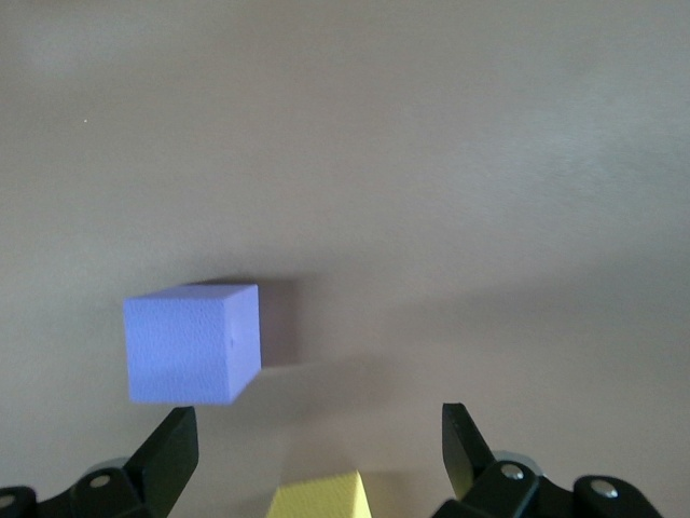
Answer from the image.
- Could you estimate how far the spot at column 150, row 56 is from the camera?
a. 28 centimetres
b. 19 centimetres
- a.
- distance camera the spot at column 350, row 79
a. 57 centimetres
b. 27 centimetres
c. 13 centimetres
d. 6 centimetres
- b.
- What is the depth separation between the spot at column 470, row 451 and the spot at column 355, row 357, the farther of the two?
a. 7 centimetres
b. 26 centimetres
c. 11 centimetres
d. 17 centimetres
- d.
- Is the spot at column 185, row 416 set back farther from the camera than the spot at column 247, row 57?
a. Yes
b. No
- b.
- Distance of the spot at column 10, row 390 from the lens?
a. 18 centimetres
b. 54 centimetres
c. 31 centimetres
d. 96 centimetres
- c.
